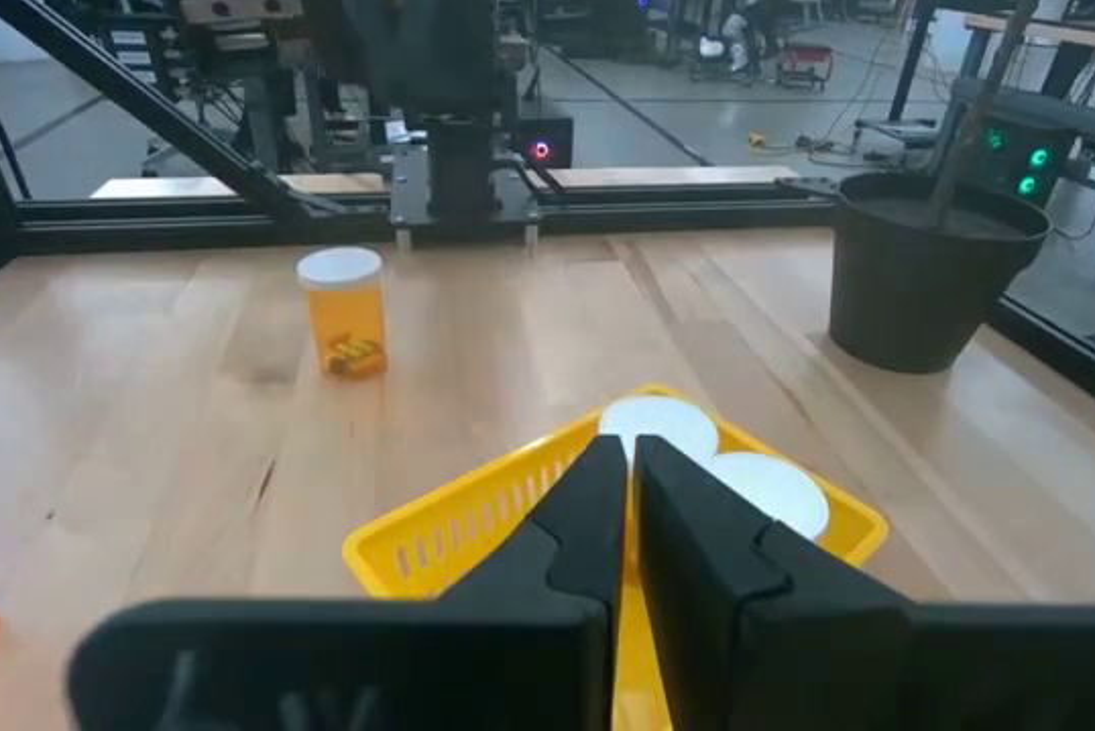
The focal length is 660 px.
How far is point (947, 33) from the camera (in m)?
3.638
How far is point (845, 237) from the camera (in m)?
0.410
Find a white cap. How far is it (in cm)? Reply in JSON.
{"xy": [336, 269], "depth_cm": 36.2}
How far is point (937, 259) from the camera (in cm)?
36.7
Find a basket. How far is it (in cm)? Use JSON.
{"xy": [422, 544], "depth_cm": 23.1}
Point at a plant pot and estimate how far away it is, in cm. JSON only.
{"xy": [920, 279], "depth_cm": 37.8}
